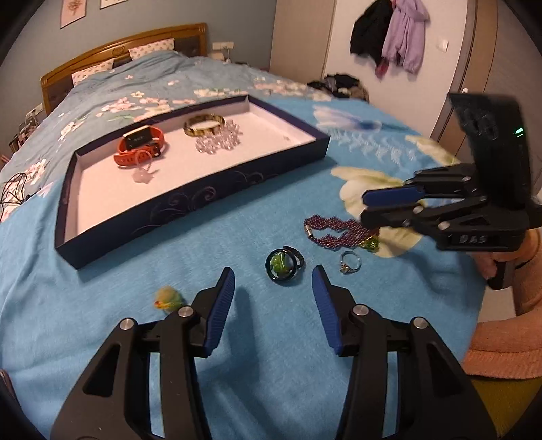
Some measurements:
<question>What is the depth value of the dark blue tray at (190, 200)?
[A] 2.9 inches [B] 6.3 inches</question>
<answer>B</answer>
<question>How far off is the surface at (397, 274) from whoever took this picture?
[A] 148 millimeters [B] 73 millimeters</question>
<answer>A</answer>
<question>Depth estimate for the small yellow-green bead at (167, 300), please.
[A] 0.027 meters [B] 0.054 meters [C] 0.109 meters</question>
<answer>C</answer>
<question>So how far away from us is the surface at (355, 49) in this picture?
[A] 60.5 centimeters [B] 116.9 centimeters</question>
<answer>B</answer>
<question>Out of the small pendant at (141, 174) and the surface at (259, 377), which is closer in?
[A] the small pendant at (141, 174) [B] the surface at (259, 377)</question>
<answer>B</answer>
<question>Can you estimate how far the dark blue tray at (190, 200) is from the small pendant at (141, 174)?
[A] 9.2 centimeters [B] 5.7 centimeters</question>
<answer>A</answer>
